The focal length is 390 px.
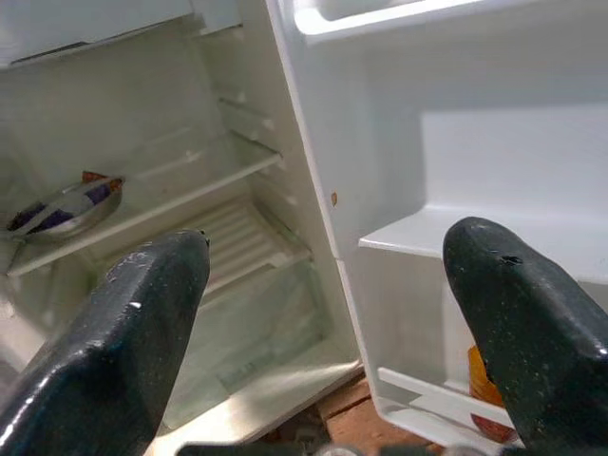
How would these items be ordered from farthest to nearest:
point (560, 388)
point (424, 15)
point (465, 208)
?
point (465, 208)
point (424, 15)
point (560, 388)

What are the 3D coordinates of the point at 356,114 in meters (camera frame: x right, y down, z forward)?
(0.049, -0.109, 0.376)

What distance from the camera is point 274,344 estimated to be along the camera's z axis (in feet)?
2.394

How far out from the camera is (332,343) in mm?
772

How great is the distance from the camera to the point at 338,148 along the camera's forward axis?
1.223ft

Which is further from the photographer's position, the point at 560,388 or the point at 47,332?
the point at 47,332

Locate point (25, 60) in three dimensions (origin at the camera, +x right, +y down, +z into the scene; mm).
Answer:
(-300, -178, 411)

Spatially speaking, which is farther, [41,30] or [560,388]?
[41,30]

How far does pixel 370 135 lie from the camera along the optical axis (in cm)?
39.3

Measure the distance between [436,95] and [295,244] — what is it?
39.0 centimetres

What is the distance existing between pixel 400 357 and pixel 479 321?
49.9 centimetres

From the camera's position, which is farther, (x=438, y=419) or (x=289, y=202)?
(x=289, y=202)

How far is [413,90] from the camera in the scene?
0.358m

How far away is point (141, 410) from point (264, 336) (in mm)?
668

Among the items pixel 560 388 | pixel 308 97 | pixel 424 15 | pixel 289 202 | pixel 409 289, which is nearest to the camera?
pixel 560 388

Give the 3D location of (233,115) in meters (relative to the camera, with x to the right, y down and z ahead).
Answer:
(-0.131, -0.201, 0.697)

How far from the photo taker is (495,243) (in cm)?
8.1

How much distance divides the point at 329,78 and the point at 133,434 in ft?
1.055

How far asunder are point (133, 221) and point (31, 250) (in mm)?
129

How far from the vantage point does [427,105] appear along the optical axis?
36.0 cm

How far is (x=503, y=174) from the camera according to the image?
1.167 ft

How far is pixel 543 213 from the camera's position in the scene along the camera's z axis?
35.2 centimetres

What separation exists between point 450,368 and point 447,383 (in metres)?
0.022
